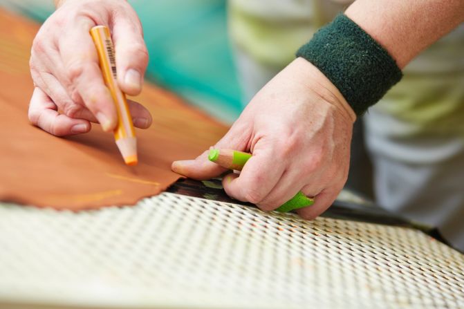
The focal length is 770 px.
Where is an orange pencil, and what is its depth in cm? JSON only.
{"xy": [116, 93], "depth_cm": 58.3}
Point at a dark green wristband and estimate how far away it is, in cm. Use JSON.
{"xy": [352, 62], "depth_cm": 63.7}
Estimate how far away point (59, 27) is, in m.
0.616
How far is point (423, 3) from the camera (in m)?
0.643
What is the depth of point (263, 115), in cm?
62.7
